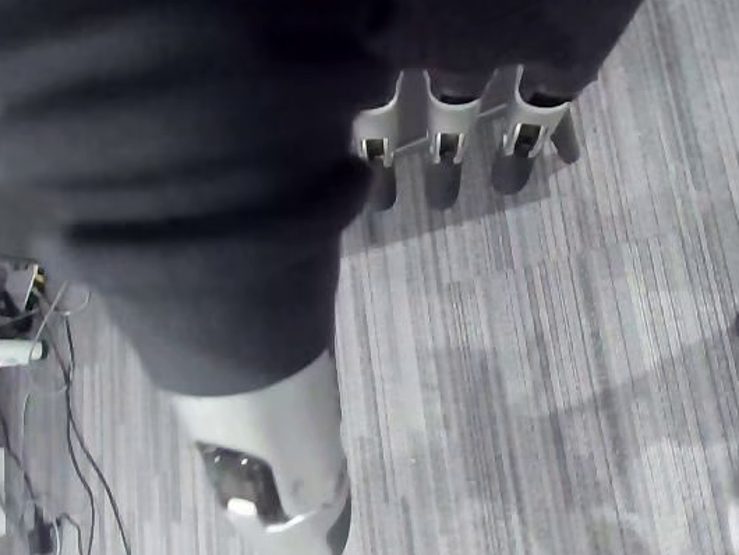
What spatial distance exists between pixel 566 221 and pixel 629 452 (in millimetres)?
315

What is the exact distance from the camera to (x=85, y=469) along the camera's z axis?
1107 millimetres

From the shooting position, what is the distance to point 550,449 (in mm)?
555

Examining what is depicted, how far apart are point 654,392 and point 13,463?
1.749m

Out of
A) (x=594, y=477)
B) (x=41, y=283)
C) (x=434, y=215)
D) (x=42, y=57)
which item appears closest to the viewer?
(x=42, y=57)

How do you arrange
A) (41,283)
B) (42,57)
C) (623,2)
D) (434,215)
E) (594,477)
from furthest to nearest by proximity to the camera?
1. (41,283)
2. (434,215)
3. (594,477)
4. (623,2)
5. (42,57)

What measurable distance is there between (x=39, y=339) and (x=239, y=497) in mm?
1636

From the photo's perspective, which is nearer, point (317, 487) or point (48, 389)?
point (317, 487)

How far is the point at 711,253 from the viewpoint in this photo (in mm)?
498

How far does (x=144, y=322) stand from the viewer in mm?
52

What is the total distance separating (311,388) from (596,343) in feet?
1.900

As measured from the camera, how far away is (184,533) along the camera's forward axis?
893mm

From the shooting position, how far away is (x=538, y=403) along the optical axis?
571 mm

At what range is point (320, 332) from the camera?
0.204ft

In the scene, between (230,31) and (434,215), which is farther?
(434,215)

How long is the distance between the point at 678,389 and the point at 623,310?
0.113 meters

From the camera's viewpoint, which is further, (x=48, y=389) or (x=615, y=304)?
(x=48, y=389)

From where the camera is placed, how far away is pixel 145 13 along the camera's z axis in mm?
39

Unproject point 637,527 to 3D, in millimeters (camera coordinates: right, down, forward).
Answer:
(335, 312, 492)

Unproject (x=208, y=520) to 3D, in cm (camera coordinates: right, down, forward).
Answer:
(-34.2, 51.6, 86.4)

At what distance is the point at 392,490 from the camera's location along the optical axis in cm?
66.3

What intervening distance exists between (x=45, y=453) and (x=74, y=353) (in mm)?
318

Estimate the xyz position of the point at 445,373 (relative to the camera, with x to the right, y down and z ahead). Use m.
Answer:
(0.118, 0.150, 0.645)
